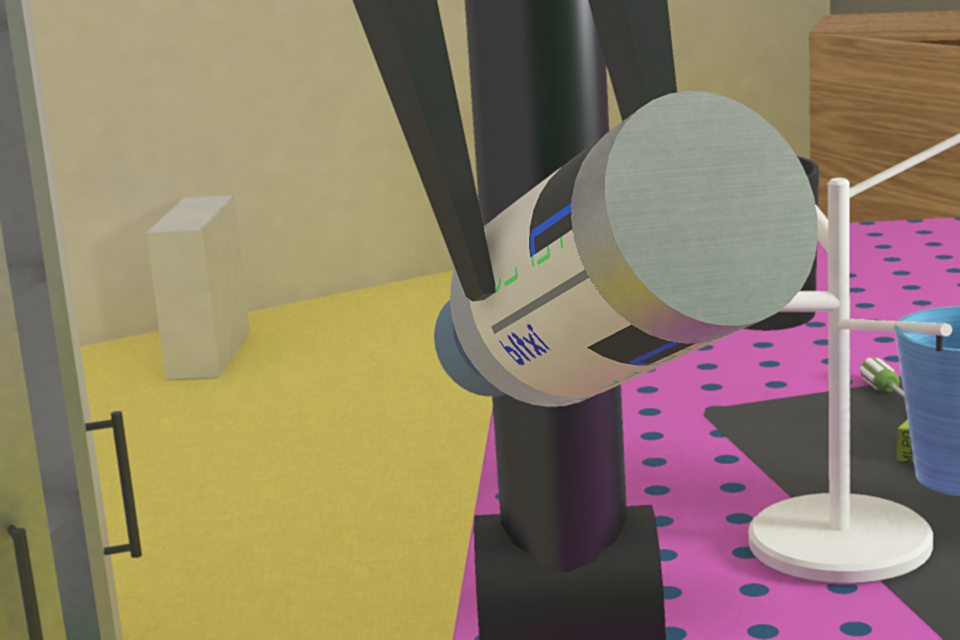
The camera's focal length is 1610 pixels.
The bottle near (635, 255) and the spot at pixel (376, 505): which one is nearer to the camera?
Closer: the bottle near (635, 255)

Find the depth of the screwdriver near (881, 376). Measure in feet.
Approximately 4.4 feet.

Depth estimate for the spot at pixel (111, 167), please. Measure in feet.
About 14.3 feet.

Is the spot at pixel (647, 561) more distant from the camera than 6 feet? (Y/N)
N

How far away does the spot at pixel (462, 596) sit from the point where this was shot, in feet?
The spot at pixel (462, 596) sits about 3.4 feet away.

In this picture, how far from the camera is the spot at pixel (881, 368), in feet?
About 4.4 feet from the camera.

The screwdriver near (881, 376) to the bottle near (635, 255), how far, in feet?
Approximately 3.5 feet.

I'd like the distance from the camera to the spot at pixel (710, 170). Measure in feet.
Depth: 1.1 feet.

